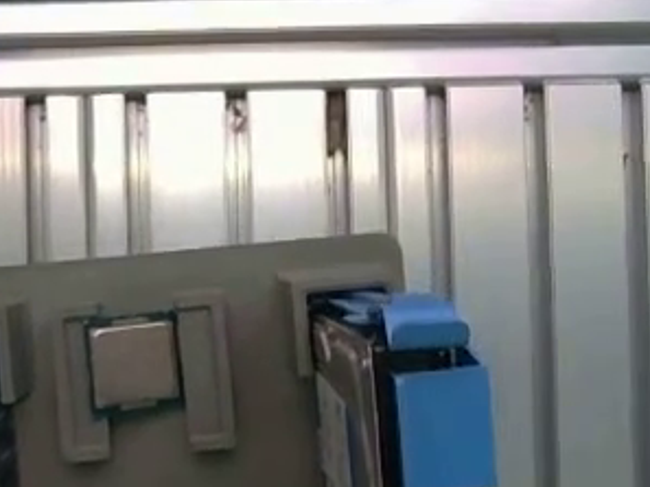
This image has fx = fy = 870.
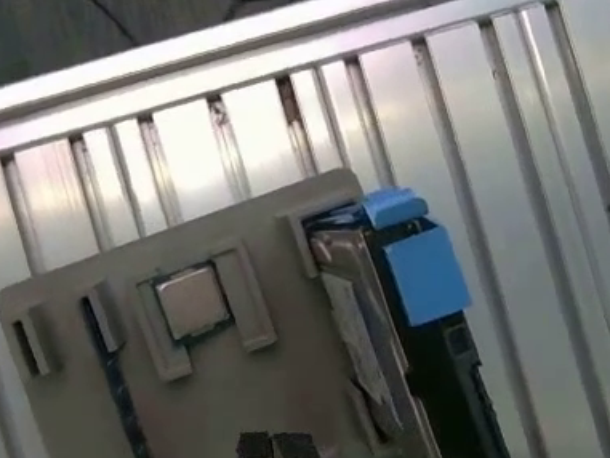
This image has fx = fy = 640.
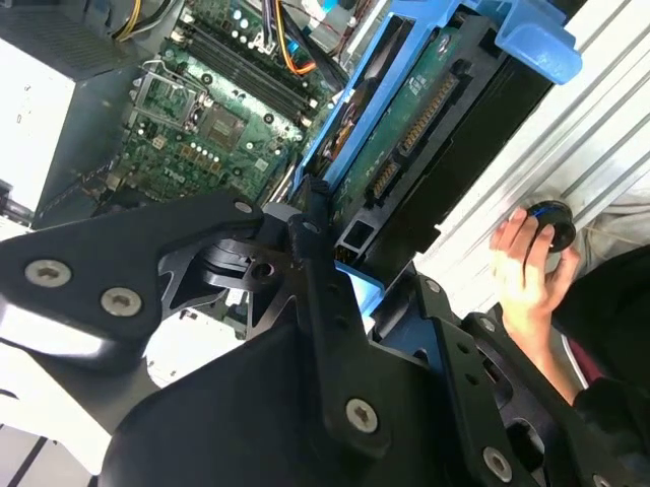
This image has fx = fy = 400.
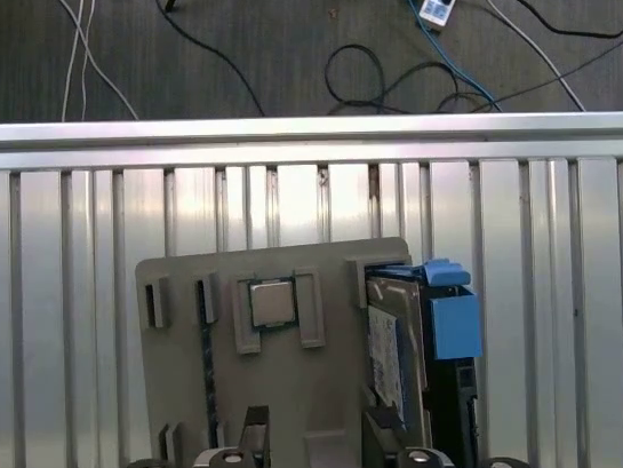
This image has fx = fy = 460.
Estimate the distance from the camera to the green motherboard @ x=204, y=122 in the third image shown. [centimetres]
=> Somewhere near 44.3 centimeters.
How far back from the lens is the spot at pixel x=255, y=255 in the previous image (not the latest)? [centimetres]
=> Around 11.2 centimeters.
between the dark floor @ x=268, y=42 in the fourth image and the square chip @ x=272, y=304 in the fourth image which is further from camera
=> The dark floor sits farther back.
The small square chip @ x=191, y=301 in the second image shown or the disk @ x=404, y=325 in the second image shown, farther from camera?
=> The more distant is the small square chip.
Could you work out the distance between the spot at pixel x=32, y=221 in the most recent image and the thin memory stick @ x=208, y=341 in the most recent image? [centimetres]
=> Around 16.8 centimeters, point to point.
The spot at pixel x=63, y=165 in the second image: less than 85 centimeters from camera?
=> yes
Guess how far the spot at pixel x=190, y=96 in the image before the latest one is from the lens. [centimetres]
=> Approximately 42.6 centimeters.
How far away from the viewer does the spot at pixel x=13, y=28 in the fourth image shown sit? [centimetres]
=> 119.0 centimeters.
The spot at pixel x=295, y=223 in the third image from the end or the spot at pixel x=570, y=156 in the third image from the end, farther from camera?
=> That would be the spot at pixel x=570, y=156 in the third image from the end.
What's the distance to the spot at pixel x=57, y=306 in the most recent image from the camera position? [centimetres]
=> I'd say 33.8 centimeters.
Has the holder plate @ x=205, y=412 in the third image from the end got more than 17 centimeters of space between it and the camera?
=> yes
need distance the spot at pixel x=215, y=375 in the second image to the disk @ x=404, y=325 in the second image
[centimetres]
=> 16.5 centimeters or so.
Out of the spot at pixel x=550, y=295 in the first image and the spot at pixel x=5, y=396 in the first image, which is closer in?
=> The spot at pixel x=5, y=396 in the first image, I think.
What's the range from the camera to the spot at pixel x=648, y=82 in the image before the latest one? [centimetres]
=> 42.8 centimeters.
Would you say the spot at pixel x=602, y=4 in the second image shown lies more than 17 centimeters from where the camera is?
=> yes
